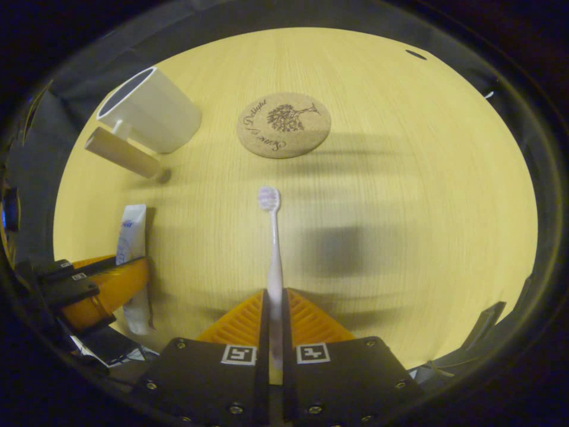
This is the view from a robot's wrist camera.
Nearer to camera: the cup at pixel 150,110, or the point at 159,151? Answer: the cup at pixel 150,110
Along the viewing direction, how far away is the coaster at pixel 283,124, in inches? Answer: 6.3 inches
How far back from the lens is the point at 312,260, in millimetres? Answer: 138 millimetres
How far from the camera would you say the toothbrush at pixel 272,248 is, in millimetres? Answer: 142 millimetres
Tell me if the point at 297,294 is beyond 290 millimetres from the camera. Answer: no
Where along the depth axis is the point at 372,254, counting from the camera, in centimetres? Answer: 13.3 centimetres
